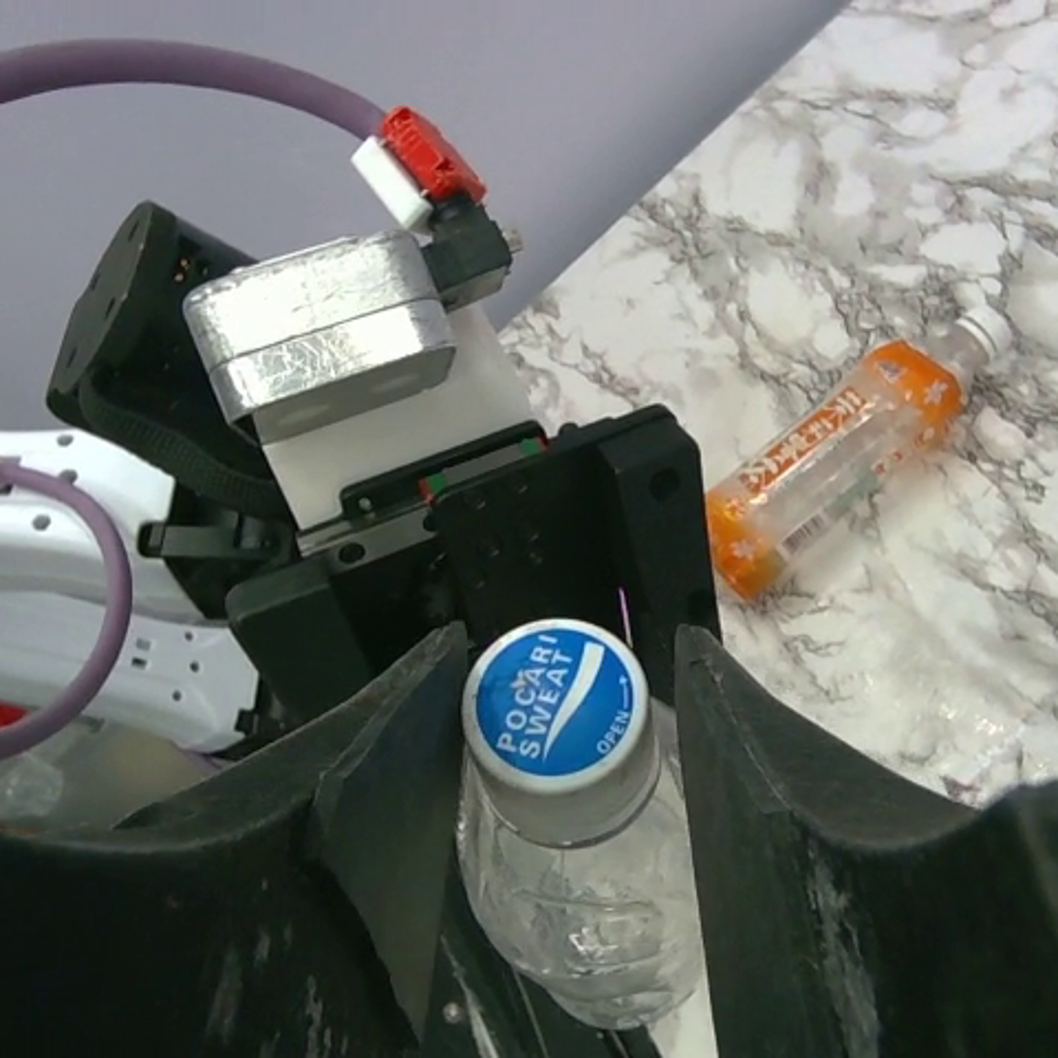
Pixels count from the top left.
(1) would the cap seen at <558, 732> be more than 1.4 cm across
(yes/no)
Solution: yes
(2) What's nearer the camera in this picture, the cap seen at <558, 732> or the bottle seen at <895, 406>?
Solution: the cap
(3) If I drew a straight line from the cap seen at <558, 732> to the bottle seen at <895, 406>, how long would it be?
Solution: 40 cm
